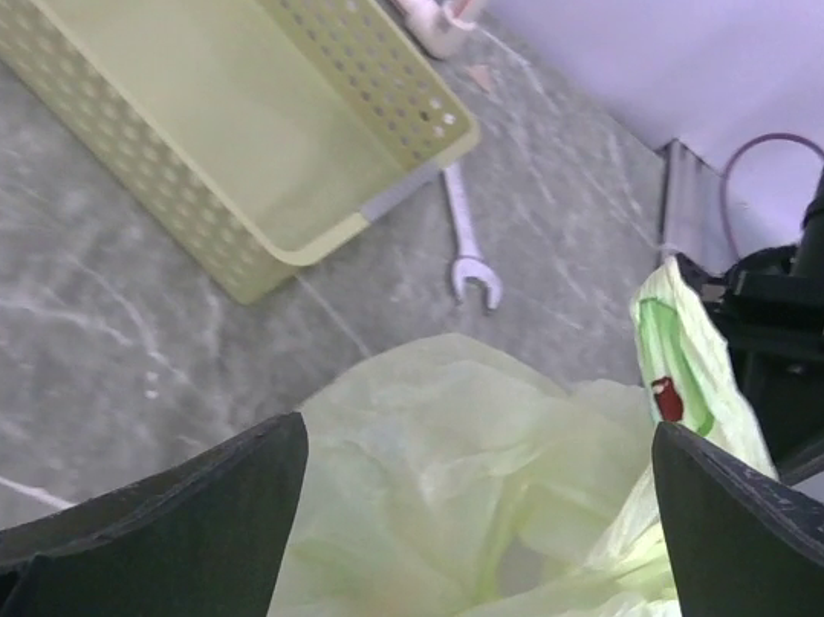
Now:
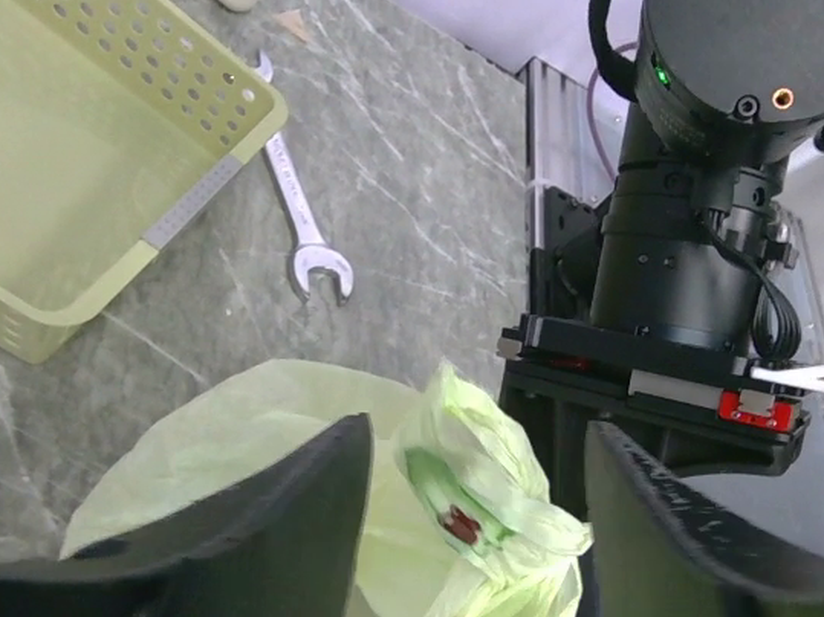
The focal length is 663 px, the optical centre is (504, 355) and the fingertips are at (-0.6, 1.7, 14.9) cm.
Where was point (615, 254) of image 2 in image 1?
[817, 231]
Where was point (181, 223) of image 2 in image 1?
[383, 209]
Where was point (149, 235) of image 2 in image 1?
[363, 210]
